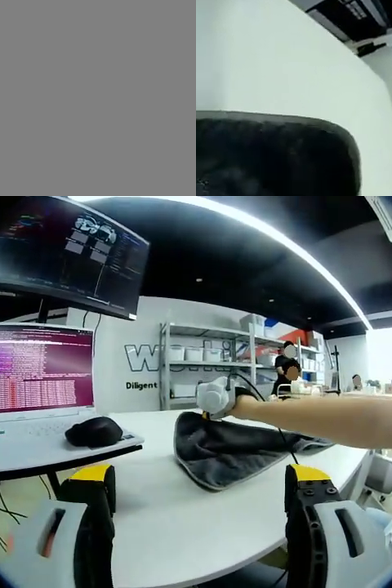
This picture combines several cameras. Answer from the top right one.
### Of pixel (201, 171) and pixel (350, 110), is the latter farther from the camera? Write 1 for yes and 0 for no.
1

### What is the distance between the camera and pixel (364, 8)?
Close to 76.7 in.

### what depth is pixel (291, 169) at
5.8 in.

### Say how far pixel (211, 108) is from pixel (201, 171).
Estimated: 2.5 in.

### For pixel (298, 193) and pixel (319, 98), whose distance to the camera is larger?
Pixel (319, 98), by depth.

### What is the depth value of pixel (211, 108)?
Estimated at 7.7 in.

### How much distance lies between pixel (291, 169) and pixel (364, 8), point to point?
roughly 85.9 in

